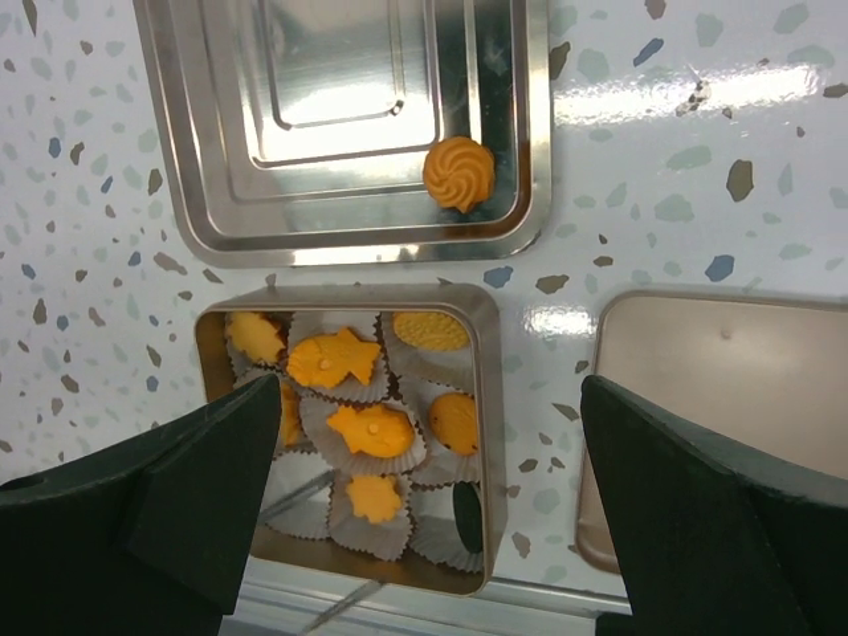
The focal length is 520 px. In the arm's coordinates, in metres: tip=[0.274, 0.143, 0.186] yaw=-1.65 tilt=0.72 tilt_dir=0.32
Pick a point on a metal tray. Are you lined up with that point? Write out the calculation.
Metal tray: at (301, 111)
Where the gripper would land if lowered straight down: (529, 291)
Offset right in the image ≈ -0.145 m
Offset up in the image ≈ 0.109 m
Image right, in the arm's axes = (cos(yaw), sin(yaw)) = (cos(-1.65), sin(-1.65)) = (-0.079, -0.997)
Image up, in the arm's axes = (-sin(yaw), cos(yaw)) = (0.997, -0.079)
Move = offset right × image right + offset up × image up = -0.145 × (-0.079, -0.997) + 0.109 × (0.997, -0.079) = (0.120, 0.136) m
Target = tip + move = (0.274, 0.143) + (0.120, 0.136) = (0.394, 0.279) m
Distance to move = √(0.120² + 0.136²) = 0.181 m
Lined up (within 0.02 m)? 0.181 ≥ 0.02, so no
